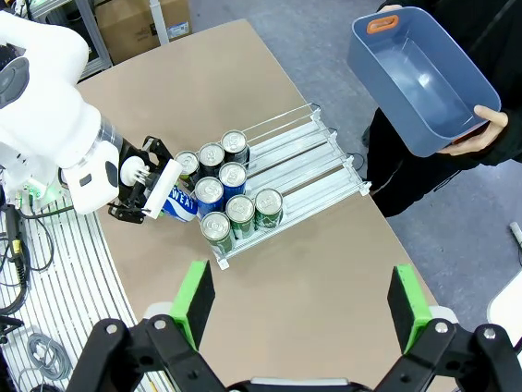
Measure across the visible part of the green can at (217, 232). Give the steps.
Physical size: about 4.4 cm
Edges: (207, 239), (229, 226)
Apparent size = sqrt((229 - 207)^2 + (239 - 226)^2) = 26 px
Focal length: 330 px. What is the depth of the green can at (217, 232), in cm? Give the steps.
Distance from the camera = focal length * physical size / apparent size = 330 * 4.4 / 26 = 55.8 cm
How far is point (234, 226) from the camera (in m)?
0.608
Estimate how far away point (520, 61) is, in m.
0.527
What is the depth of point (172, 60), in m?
0.882
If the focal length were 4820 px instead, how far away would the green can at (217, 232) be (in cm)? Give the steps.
Distance from the camera = focal length * physical size / apparent size = 4820 * 4.4 / 26 = 815.7 cm
